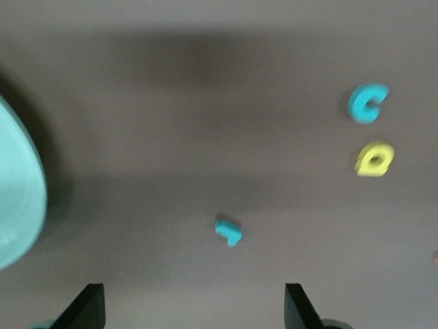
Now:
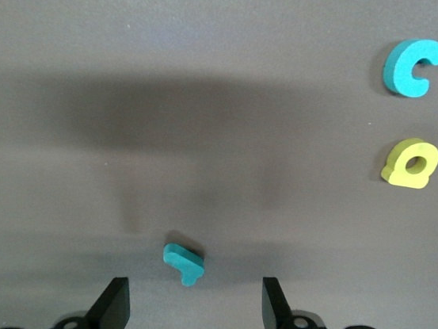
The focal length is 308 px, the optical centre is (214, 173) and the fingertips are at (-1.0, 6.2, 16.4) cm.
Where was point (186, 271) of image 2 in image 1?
[230, 237]
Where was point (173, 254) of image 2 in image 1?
[221, 227]
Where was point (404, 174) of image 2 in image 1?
[368, 168]
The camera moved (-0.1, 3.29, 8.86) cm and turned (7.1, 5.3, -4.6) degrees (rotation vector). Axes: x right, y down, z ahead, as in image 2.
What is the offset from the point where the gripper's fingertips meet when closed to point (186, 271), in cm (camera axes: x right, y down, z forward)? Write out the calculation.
In image 1: (230, 237)
Lens distortion: small
Without the rotation = (230, 237) rotated by (-7.1, -5.3, 4.6) degrees = (195, 278)
Parallax in x = 195 - 186 = 9 px, too small to triangulate
Depth by eye ≈ 16.8 cm
Right of the camera = (x - centre x) * depth / focal length = (186 - 214) * 16.8 / 308 = -1.5 cm
Down from the camera = (y - centre y) * depth / focal length = (271 - 173) * 16.8 / 308 = 5.3 cm
Offset = (right, down, depth) - fingertips = (-1.5, 5.3, 16.8) - (-1.0, 6.2, 16.4) = (-0.5, -0.9, 0.4) cm
Between the fingers? yes
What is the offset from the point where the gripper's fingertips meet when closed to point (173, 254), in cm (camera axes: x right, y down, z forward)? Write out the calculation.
In image 1: (221, 227)
Lens distortion: small
Without the rotation = (221, 227) rotated by (-7.1, -5.3, 4.6) degrees = (186, 267)
Parallax in x = 186 - 173 = 13 px
Pixels from centre = 186 - 214 = -28 px
Depth = (focal length * move right - pixels from centre * move ahead) / parallax = (308 * (-0.1) - (-28) * 8.86) / 13 = (-30.8 - (-248.08)) / 13 = 217.28 / 13 = 16.7 cm
Right of the camera = (x - centre x) * depth / focal length = (173 - 214) * 16.7 / 308 = -2.2 cm
Down from the camera = (y - centre y) * depth / focal length = (254 - 173) * 16.7 / 308 = 4.4 cm
Offset = (right, down, depth) - fingertips = (-2.2, 4.4, 16.7) - (-1.0, 6.2, 16.4) = (-1.2, -1.8, 0.3) cm
Between the fingers? no
